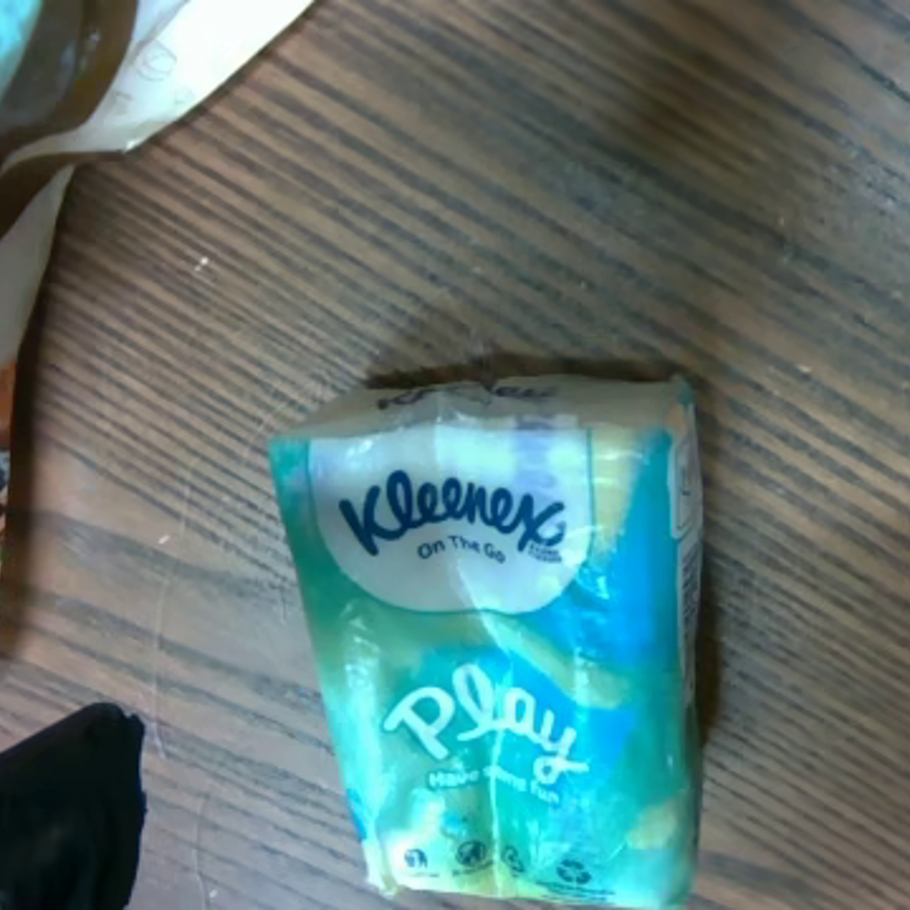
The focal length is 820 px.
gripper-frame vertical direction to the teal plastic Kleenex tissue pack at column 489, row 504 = Up
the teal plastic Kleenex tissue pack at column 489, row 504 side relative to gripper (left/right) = Left
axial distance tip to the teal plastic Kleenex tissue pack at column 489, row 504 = 15 mm
